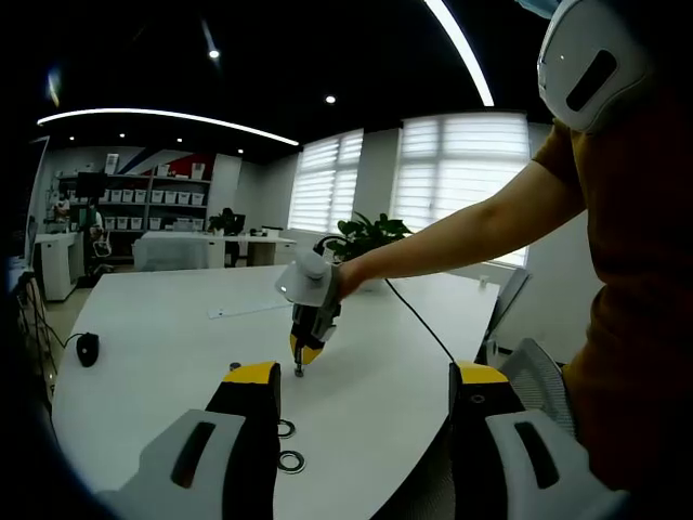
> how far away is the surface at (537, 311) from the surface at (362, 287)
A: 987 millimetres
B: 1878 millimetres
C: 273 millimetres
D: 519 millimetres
B
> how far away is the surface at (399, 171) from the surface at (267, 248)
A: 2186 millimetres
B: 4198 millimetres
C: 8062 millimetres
A
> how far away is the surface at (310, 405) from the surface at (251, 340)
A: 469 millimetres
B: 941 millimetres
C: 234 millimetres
C
